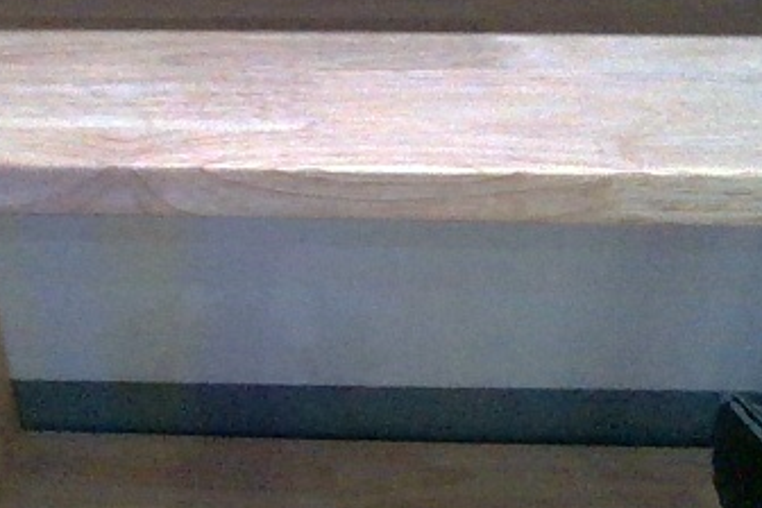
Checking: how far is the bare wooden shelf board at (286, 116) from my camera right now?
roughly 27.6 cm
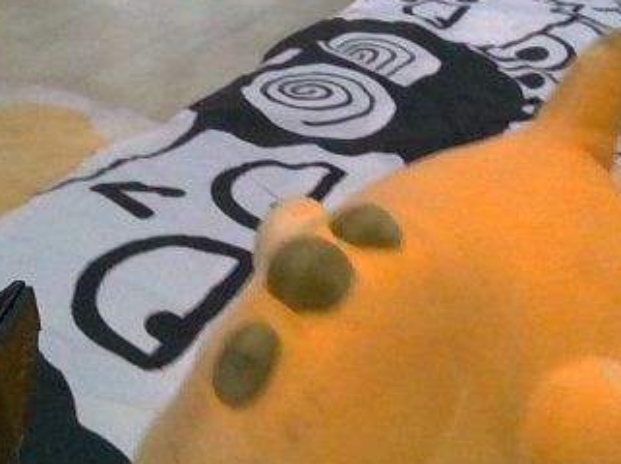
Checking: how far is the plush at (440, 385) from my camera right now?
roughly 20.1 cm
